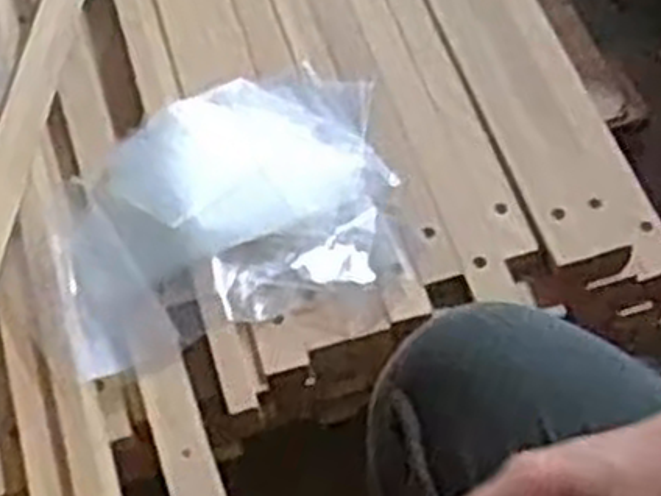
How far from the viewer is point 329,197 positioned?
0.808m

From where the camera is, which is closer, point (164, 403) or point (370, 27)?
point (164, 403)

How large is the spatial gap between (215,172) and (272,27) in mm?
179

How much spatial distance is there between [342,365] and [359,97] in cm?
22.2

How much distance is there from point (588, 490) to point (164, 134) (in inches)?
18.51

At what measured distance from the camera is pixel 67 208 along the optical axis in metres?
0.826

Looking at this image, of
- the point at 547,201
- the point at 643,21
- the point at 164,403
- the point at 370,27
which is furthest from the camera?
the point at 643,21

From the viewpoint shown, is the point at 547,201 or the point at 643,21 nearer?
the point at 547,201

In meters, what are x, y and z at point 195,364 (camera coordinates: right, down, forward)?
(-0.082, 0.071, 0.740)

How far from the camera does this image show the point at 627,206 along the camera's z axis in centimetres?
82.2

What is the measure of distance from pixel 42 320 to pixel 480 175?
30.4 cm

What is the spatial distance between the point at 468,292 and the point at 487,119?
0.151 meters

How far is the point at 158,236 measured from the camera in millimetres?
783

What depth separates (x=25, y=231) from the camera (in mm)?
811

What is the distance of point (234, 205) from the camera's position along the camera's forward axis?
2.586 feet

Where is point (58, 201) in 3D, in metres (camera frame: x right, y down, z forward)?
(-0.181, -0.030, 0.827)

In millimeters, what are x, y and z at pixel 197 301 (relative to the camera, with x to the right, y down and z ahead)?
(-83, 34, 758)

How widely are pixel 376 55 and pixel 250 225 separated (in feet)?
0.653

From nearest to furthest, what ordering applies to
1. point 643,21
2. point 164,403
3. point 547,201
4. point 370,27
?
point 164,403
point 547,201
point 370,27
point 643,21

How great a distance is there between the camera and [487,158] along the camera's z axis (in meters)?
0.835

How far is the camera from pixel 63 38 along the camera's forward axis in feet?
3.052

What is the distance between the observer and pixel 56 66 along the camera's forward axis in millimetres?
915
